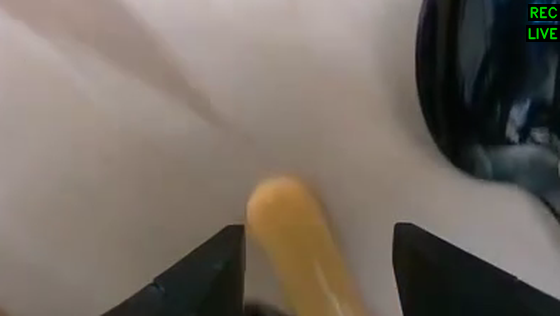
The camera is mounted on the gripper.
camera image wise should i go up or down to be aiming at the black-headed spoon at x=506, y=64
Up.

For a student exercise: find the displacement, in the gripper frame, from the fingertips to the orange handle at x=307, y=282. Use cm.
0.3 centimeters left, 2.0 centimeters down, 1.5 centimeters forward.

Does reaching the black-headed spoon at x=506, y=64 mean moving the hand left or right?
Right.

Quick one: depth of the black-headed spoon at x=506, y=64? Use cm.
Around 10.1 centimeters.

